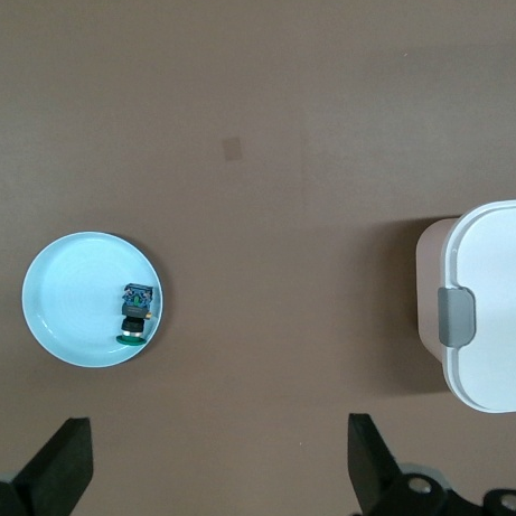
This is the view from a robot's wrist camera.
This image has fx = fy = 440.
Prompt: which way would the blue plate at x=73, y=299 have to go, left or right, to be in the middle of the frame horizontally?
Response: right

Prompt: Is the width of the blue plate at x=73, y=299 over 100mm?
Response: yes

